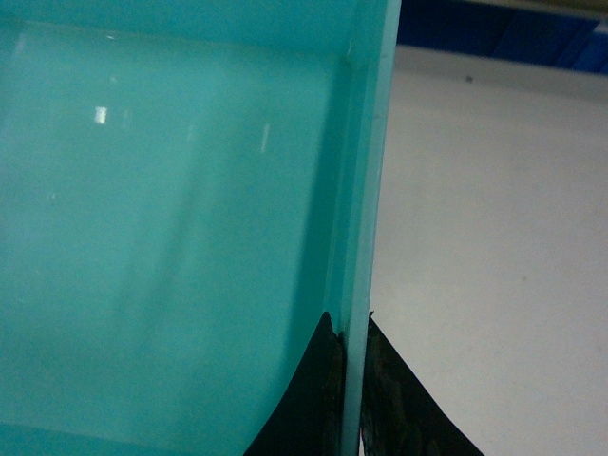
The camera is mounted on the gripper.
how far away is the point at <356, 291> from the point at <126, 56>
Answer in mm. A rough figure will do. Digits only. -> 213
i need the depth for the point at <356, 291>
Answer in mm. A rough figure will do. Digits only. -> 93
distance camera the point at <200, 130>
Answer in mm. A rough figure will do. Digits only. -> 206
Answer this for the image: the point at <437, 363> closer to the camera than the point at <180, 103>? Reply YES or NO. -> NO
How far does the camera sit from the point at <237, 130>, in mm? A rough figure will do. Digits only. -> 206
